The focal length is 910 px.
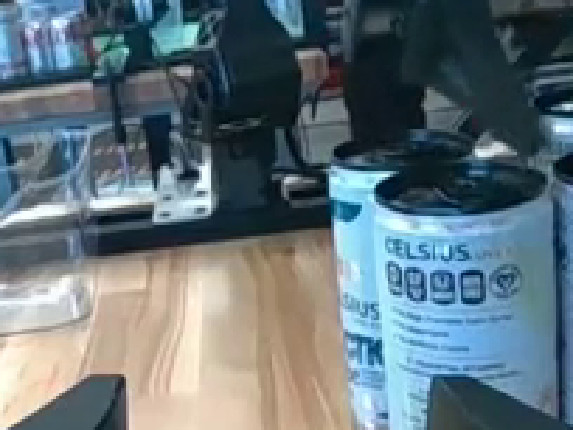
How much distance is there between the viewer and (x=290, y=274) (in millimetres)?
683

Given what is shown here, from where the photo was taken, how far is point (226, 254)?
0.742 meters

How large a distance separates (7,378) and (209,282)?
0.586 feet

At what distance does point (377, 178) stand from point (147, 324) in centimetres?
34.1

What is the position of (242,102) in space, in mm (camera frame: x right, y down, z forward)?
(-36, -87, 720)

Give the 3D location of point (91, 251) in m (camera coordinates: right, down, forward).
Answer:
(-0.169, 0.032, 0.770)

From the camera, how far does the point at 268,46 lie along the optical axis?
2.328ft

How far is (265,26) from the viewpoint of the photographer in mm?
707

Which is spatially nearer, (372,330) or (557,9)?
(372,330)

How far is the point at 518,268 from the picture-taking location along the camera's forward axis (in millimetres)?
276

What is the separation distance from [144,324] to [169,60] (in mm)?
209

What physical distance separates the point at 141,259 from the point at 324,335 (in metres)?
0.233

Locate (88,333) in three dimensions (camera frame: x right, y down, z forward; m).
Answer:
(-0.137, 0.081, 0.616)

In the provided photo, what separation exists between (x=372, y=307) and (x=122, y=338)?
0.312 metres

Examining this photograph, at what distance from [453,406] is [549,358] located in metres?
0.203

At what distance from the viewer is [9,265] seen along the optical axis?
749 mm

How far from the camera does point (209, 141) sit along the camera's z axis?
0.749 meters

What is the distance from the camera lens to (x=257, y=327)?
1.942 feet

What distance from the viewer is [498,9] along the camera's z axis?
0.419m
